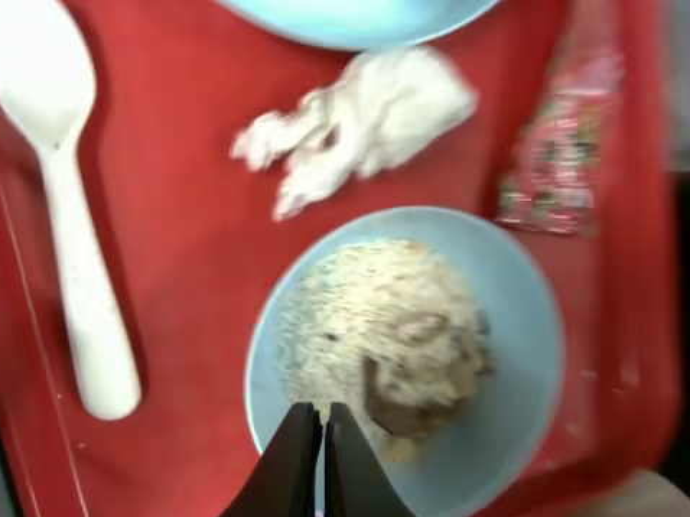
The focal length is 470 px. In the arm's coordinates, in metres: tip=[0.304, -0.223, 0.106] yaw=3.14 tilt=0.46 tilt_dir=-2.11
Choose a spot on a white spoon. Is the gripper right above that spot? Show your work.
White spoon: at (64, 217)
Where the gripper would land: (264, 332)
Error right in the image: about -0.072 m
Error up in the image: about 0.044 m
Image right, in the arm's axes = (cos(yaw), sin(yaw)) = (cos(3.14), sin(3.14)) = (-1.000, 0.002)
Image up, in the arm's axes = (-sin(yaw), cos(yaw)) = (-0.002, -1.000)
Move = error right * image right + error up * image up = -0.072 * (-1.000, 0.002) + 0.044 * (-0.002, -1.000) = (0.072, -0.044) m
Goal = tip + move = (0.304, -0.223) + (0.072, -0.044) = (0.376, -0.267) m
Length of the move = sqrt(0.072^2 + (-0.044)^2) = 0.084 m
Lined up (within 0.02 m)? 0.084 >= 0.02, so no
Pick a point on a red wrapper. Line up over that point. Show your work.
Red wrapper: at (562, 137)
Where the gripper would land: (264, 332)
Error right in the image: about 0.136 m
Error up in the image: about 0.084 m
Image right, in the arm's axes = (cos(yaw), sin(yaw)) = (cos(3.14), sin(3.14)) = (-1.000, 0.002)
Image up, in the arm's axes = (-sin(yaw), cos(yaw)) = (-0.002, -1.000)
Move = error right * image right + error up * image up = 0.136 * (-1.000, 0.002) + 0.084 * (-0.002, -1.000) = (-0.136, -0.084) m
Goal = tip + move = (0.304, -0.223) + (-0.136, -0.084) = (0.168, -0.307) m
Length of the move = sqrt((-0.136)^2 + (-0.084)^2) = 0.160 m
Lined up before the move (within 0.02 m)? 0.160 >= 0.02, so no
